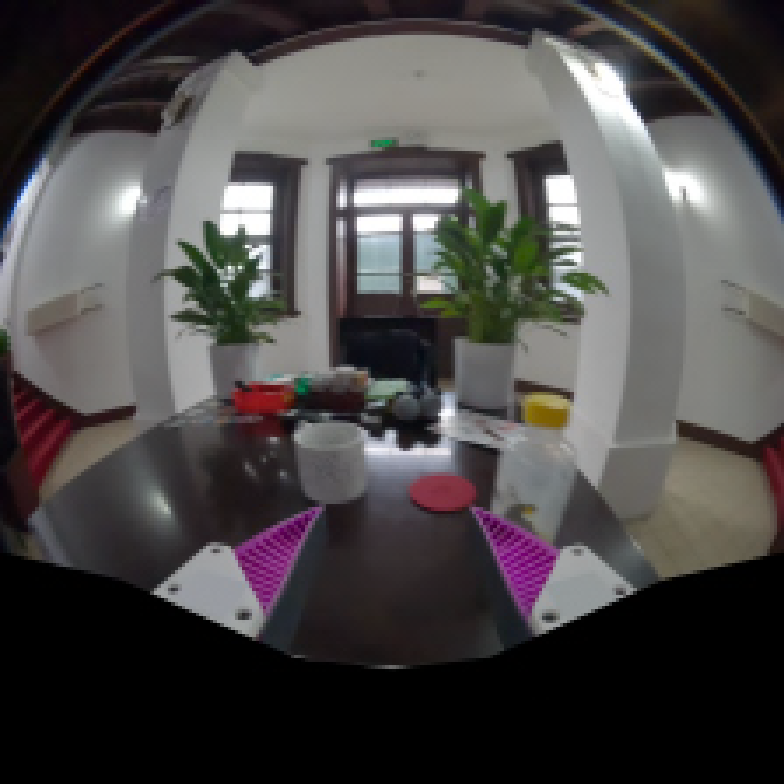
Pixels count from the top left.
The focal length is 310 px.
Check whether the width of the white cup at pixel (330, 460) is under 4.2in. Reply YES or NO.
YES.

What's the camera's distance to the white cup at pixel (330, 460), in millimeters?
Approximately 344mm.

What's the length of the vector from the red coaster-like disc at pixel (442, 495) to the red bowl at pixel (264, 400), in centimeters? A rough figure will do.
Roughly 47cm in a straight line.

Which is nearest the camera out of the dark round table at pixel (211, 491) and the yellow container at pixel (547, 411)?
Pretty sure it's the yellow container.

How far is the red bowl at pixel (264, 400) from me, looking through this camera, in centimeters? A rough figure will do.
Estimated at 66cm.

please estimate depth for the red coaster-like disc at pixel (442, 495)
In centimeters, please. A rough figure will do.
I'd say 38cm.

